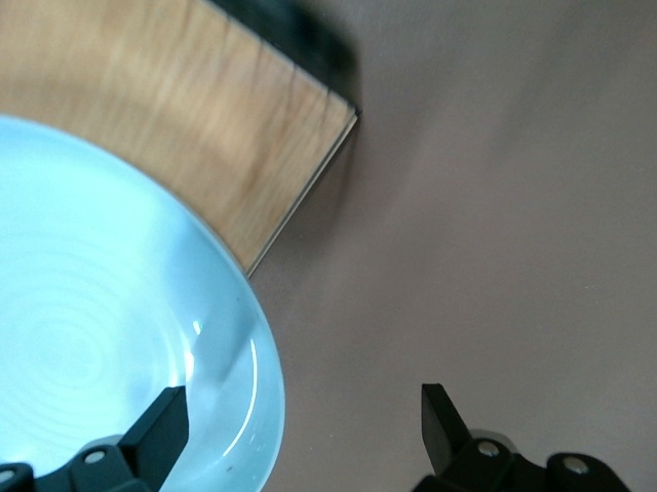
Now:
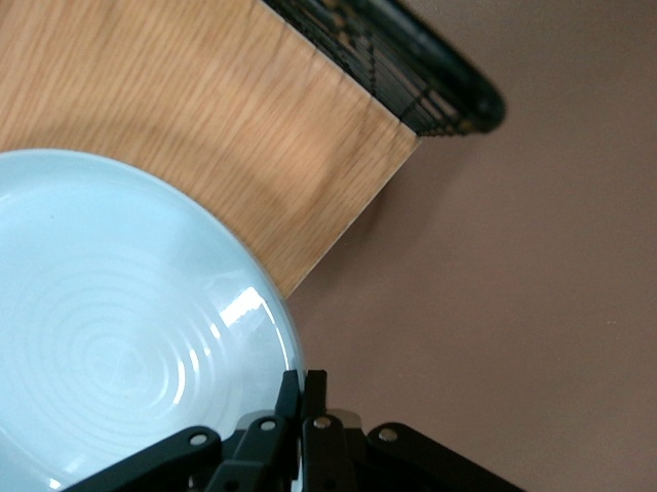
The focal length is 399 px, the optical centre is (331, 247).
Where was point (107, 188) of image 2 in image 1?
[25, 191]
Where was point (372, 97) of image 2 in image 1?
[295, 69]
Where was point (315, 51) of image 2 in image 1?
[228, 21]
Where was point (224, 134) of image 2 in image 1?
[142, 122]
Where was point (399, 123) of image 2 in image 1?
[327, 95]
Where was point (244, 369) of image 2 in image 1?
[198, 370]
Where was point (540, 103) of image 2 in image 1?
[501, 67]
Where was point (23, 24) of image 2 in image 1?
out of view
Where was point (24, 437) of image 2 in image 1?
out of view
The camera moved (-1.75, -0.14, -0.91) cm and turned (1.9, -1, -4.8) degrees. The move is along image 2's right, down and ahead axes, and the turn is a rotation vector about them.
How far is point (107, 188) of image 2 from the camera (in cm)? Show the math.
Match in image 1: (25, 191)
Lens distortion: small
Corrected for the turn = (25, 191) rotated by (-1.9, 1, 4.8) degrees = (42, 180)
Shift in x = 42 - 107 = -65 px
Pixels from centre = 42 - 331 = -289 px
Depth = (focal length * move right - pixels from centre * move ahead) / shift = (399 * (-1.75) - (-289) * (-0.91)) / (-65) = (-698.25 - 262.99) / (-65) = -961.24 / (-65) = 14.8 cm
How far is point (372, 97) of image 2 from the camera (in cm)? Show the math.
Match in image 1: (295, 69)
Lens distortion: small
Corrected for the turn = (295, 69) rotated by (-1.9, 1, 4.8) degrees = (317, 83)
Shift in x = 317 - 372 = -55 px
Pixels from centre = 317 - 331 = -14 px
Depth = (focal length * move right - pixels from centre * move ahead) / shift = (399 * (-1.75) - (-14) * (-0.91)) / (-55) = (-698.25 - 12.74) / (-55) = -710.99 / (-55) = 12.9 cm
